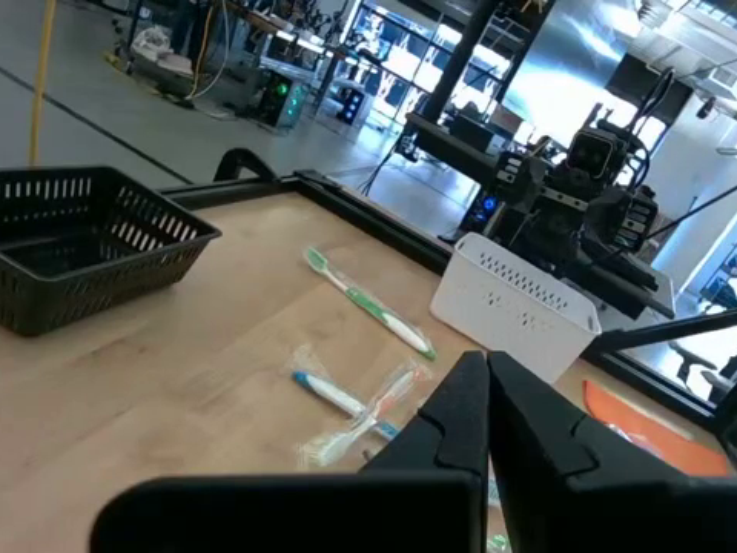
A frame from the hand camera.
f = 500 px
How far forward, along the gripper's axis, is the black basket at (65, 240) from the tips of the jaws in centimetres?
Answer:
25.9 cm.
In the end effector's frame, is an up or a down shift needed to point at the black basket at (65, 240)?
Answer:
Down.
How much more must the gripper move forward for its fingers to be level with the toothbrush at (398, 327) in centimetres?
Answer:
37.2 cm.
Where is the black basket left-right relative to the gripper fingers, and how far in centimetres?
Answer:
Left: 28.8 cm.
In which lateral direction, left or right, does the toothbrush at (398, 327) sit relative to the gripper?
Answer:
Left.
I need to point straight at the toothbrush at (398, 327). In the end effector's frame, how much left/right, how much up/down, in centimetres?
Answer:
Left: 5.0 cm, then down: 16.6 cm.
